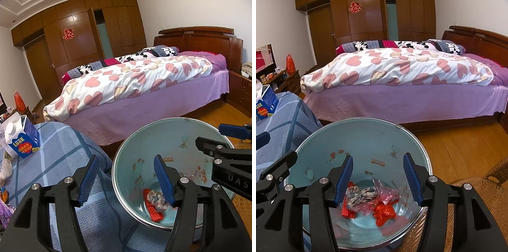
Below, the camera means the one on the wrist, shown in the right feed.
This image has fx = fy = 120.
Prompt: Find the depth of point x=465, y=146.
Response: approximately 33.0 inches

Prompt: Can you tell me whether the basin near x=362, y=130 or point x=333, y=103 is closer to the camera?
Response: the basin near x=362, y=130

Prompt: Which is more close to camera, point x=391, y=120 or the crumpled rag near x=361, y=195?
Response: the crumpled rag near x=361, y=195

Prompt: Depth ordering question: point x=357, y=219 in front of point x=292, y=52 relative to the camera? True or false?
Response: true

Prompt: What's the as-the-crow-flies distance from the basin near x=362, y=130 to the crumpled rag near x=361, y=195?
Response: approximately 6.9 inches

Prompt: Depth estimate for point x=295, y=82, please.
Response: approximately 66.6 inches

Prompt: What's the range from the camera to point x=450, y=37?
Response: approximately 67.6 inches

